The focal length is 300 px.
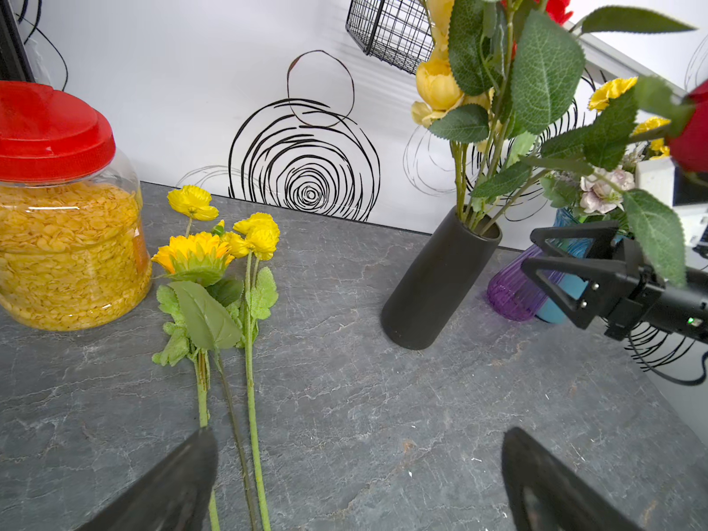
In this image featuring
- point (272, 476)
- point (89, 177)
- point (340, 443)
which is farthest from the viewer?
point (340, 443)

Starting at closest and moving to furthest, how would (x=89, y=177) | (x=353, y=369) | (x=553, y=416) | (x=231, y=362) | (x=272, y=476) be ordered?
(x=89, y=177) → (x=272, y=476) → (x=231, y=362) → (x=353, y=369) → (x=553, y=416)

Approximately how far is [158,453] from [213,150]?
1.522ft

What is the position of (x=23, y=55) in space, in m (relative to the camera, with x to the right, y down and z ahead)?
(-0.445, -0.266, 0.414)

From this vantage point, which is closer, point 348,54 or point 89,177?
point 89,177

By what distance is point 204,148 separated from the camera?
0.556 m

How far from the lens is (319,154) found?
603mm

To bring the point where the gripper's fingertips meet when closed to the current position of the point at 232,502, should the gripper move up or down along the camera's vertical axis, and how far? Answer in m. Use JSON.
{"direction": "down", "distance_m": 0.159}

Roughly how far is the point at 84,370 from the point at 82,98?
407 millimetres

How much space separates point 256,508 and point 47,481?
6.88 inches

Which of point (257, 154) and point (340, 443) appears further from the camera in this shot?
point (257, 154)

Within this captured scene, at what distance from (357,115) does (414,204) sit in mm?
242

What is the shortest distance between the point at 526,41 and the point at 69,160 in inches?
13.48

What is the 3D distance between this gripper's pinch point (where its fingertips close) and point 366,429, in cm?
30.7

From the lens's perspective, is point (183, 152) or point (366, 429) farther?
point (183, 152)

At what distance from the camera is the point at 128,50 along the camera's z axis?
1.484ft

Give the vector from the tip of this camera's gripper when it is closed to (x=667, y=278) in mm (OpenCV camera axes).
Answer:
(170, -45, 64)

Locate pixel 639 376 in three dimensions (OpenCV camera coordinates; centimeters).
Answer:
(61.7, 22.4, 62.3)

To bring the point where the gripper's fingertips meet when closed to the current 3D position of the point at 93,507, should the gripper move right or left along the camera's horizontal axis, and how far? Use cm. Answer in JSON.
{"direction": "left", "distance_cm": 22.1}

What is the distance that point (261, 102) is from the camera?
52.7 cm

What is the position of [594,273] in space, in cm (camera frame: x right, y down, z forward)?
(21.2, 0.7, 25.5)

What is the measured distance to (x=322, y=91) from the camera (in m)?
0.533

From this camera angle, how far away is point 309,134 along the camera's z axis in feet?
1.888

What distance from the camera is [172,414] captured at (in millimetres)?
314

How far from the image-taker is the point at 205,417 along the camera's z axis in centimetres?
30.9

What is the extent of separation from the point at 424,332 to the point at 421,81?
31.1 centimetres

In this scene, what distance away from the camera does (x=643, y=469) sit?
459mm
